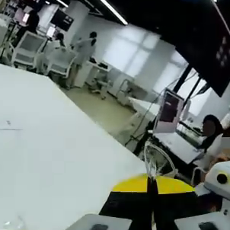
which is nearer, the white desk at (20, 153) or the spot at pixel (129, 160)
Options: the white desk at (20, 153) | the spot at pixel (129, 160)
the white desk at (20, 153)
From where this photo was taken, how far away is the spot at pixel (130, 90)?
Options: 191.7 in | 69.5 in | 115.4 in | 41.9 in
191.7 in
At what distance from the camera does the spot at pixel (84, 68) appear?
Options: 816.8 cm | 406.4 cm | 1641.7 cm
406.4 cm
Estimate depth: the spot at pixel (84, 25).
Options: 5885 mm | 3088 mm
5885 mm
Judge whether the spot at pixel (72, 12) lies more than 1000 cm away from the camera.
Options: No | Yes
No
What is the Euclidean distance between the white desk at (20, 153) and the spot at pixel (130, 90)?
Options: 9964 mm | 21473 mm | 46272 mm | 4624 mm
4624 mm
